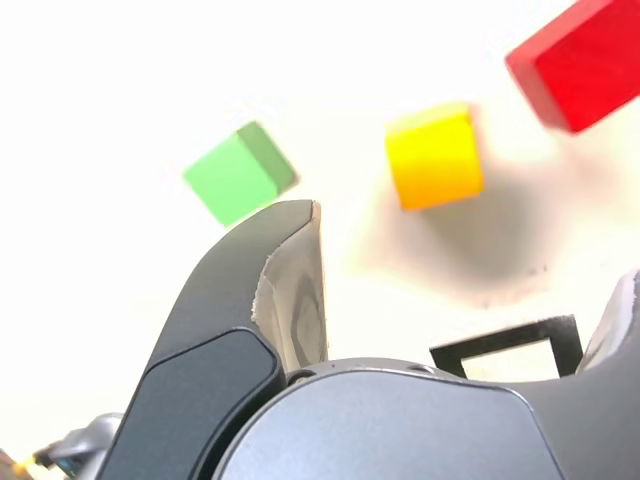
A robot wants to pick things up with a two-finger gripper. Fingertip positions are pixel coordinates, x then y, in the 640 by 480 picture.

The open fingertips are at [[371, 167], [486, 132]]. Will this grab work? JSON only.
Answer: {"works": true}

